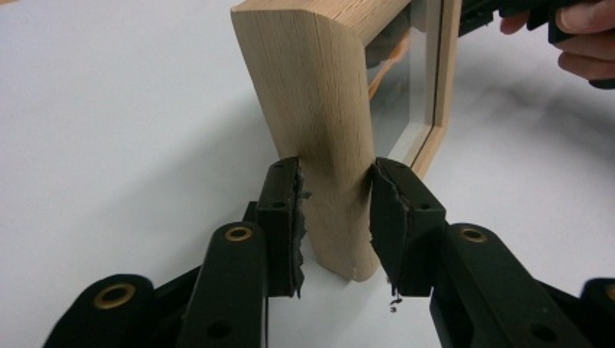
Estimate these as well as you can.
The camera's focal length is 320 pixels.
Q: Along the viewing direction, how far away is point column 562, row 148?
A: 23 cm
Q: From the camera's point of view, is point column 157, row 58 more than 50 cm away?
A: No
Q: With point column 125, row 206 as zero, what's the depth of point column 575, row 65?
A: 4 cm
